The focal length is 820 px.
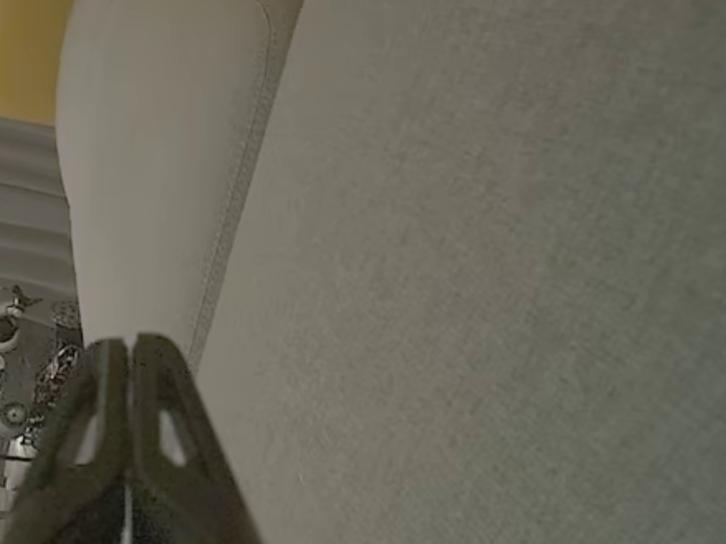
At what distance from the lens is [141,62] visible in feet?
3.160

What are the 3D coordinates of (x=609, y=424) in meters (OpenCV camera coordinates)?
(0.049, 0.032, 0.187)

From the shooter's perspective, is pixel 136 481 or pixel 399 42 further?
pixel 399 42

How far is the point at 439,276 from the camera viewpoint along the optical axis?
0.804 ft

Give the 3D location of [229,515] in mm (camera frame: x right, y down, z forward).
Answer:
(-12, 23, 75)

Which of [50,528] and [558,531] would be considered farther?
[558,531]

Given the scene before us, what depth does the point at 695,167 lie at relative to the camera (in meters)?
0.181

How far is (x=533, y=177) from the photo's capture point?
0.722 feet

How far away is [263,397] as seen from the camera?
0.344m

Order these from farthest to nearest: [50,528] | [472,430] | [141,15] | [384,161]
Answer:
[141,15] → [384,161] → [472,430] → [50,528]

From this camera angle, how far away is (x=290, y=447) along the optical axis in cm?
30.9

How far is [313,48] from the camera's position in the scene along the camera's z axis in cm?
38.2

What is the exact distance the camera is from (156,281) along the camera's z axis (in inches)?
28.09

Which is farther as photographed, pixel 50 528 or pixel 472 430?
pixel 472 430

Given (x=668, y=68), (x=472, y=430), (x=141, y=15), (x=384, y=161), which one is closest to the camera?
(x=668, y=68)

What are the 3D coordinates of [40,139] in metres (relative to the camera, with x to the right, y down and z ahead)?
(-1.472, -0.630, 3.599)

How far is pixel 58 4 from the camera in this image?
2.621 m

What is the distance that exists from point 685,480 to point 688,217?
5.0 centimetres

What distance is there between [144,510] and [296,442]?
0.233m

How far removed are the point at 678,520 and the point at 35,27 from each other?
2871 mm

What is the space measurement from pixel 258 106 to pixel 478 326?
0.432m

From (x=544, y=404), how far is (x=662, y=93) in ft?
0.231
